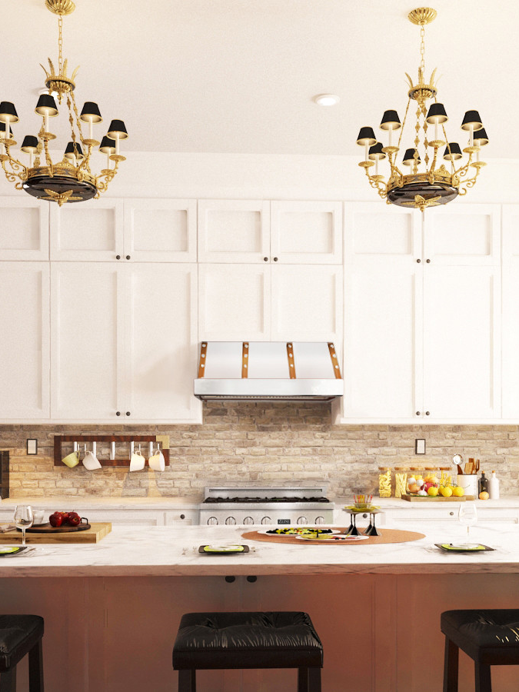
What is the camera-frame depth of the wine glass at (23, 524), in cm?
286.1
